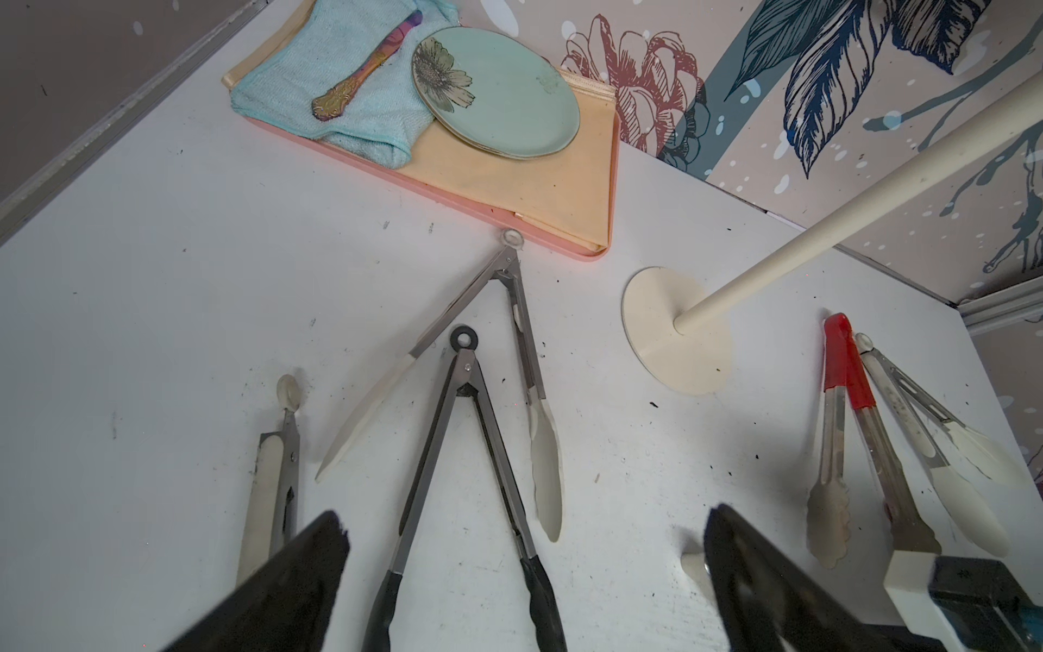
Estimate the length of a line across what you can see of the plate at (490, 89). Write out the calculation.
True span ~ 19.6 cm
Edges: (418, 46), (571, 140)
Span in the image = sqrt((571 - 418)**2 + (140 - 46)**2) = 180 px
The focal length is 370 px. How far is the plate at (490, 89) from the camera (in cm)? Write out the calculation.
Depth = focal length * true span / span in the image = 370 * 19.6 / 180 = 40.3 cm
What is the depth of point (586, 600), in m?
0.262
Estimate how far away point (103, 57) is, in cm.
31.5
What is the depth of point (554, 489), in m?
0.262
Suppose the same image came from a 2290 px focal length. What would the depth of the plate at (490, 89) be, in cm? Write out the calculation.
Depth = focal length * true span / span in the image = 2290 * 19.6 / 180 = 249.4 cm
